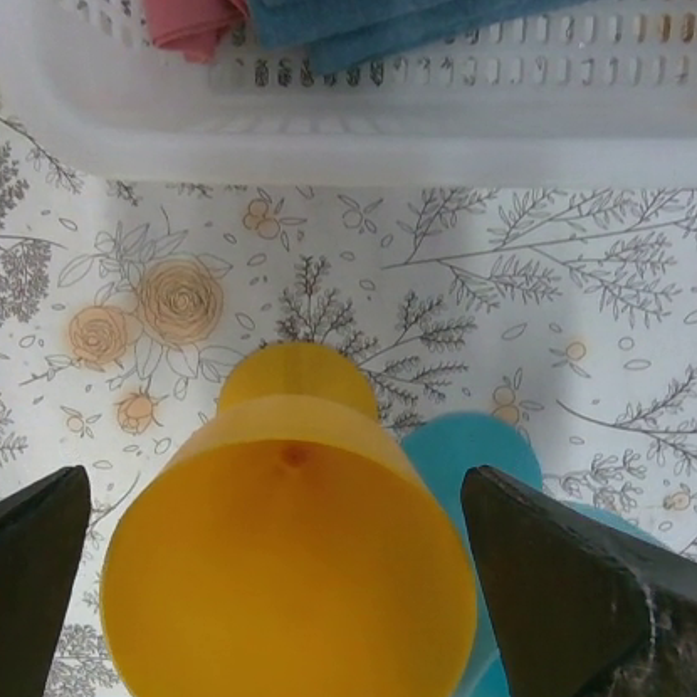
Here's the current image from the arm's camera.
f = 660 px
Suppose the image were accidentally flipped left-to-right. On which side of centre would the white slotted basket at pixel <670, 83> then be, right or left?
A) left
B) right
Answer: A
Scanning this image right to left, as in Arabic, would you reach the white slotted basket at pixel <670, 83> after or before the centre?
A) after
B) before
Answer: B
